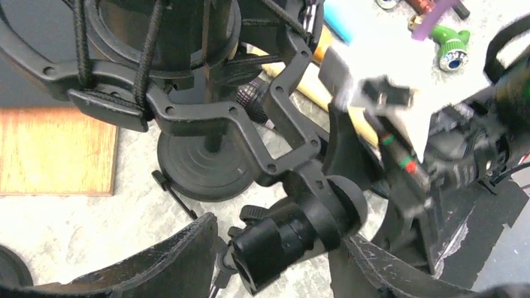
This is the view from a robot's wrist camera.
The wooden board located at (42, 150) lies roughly 27 centimeters from the fingertips.
